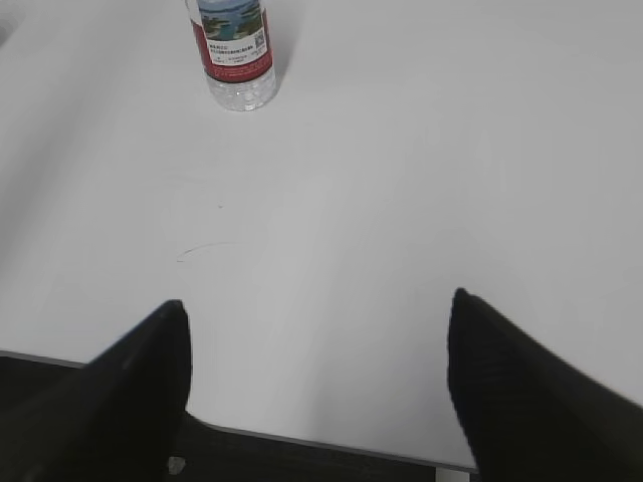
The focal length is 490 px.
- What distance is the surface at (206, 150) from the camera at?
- 42.3 centimetres.
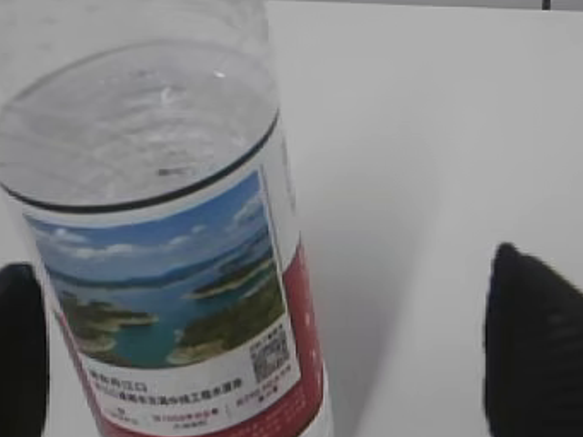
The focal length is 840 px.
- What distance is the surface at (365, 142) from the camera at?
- 36.8 centimetres.
